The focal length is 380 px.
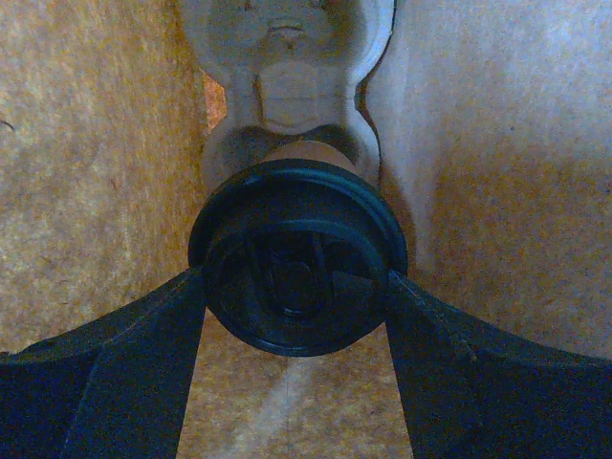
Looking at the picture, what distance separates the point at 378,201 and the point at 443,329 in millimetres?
56

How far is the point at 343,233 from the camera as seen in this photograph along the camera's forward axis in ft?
0.399

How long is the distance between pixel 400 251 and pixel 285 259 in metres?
0.043

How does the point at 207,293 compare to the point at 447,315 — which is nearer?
the point at 447,315

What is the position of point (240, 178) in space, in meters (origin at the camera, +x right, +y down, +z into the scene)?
(-0.021, -0.019, 0.133)

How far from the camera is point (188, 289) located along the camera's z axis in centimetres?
12.3

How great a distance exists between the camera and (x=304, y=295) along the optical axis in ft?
0.460

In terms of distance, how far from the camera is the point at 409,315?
113 mm

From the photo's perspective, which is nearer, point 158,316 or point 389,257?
point 158,316

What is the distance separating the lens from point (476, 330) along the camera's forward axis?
86 mm

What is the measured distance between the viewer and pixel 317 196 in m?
0.129

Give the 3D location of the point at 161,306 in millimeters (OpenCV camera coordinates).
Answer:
(-38, 20, 102)

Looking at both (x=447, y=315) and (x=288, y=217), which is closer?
(x=447, y=315)

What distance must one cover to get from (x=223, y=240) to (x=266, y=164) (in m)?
0.031

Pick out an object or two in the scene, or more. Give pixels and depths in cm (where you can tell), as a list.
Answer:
- pulp carrier [288,86]
- lid [240,240]: 12.3 cm
- takeout coffee [298,252]: 13.6 cm

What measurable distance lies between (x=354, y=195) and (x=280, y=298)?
4.6cm

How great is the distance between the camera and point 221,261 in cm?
12.9

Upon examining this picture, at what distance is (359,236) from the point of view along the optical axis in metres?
0.122
